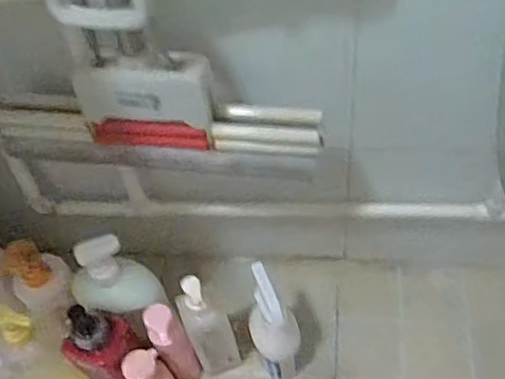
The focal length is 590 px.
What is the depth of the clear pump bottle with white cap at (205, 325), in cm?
82.6
